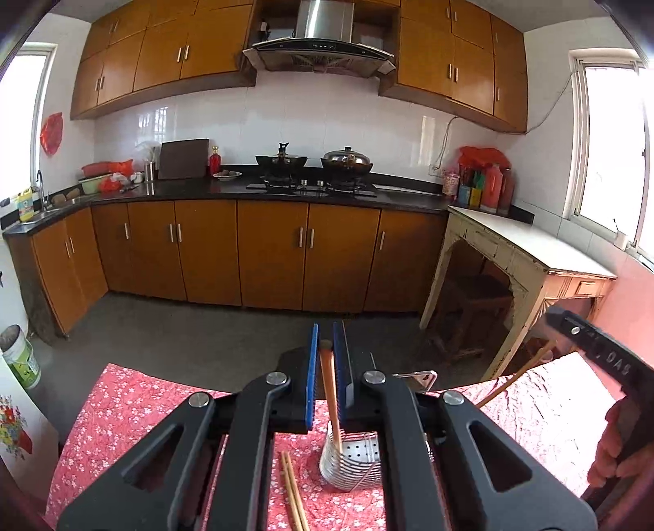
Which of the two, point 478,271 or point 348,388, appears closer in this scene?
point 348,388

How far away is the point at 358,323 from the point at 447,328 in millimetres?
560

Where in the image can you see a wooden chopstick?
[329,392]

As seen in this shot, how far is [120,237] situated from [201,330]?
2.750 ft

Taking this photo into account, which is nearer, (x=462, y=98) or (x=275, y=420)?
(x=275, y=420)

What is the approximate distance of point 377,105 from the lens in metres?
1.526

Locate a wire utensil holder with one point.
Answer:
[352,462]

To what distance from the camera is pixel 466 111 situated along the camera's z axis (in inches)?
52.29

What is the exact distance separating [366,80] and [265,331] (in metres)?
1.828

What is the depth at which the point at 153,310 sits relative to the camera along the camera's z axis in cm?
138.3

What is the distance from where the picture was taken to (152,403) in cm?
29.6

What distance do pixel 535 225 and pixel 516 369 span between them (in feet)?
3.298

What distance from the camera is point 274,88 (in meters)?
1.434

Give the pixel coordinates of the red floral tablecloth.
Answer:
(123, 417)

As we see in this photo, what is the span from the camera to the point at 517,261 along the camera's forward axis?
0.725m

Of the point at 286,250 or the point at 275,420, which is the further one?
the point at 286,250

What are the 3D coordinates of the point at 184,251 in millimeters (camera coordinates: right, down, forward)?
(-834, -83, 1317)

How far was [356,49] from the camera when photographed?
99.7cm

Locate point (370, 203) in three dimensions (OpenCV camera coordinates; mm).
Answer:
(228, -324, 1280)

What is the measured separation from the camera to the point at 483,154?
1.547 m
